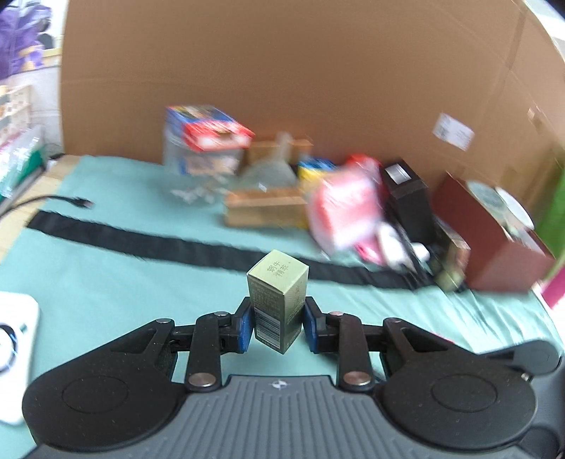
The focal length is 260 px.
- Need depth of point [250, 221] from the camera. No need to be exact.
- It's roughly 279 millimetres from the lens.
- Need depth of point [188, 201] from the camera. No need to be exact.
- It's roughly 292 millimetres from the lens.
- Need depth of point [330, 358] from the camera. No need to be exact.
- It's roughly 194 millimetres from the lens.
- Need depth of point [465, 96] from the camera. No need to be exact.
- It's roughly 292 millimetres from the lens.
